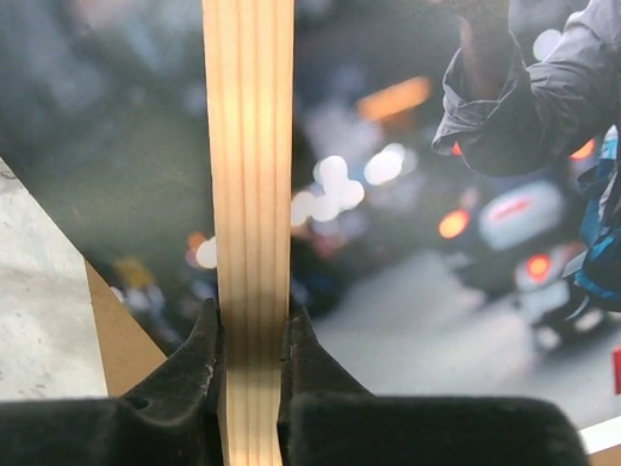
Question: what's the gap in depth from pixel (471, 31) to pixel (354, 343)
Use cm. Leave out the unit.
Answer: 4.0

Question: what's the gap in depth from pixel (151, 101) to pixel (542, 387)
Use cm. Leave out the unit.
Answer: 5.2

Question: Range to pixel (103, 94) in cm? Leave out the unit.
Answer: 12.8

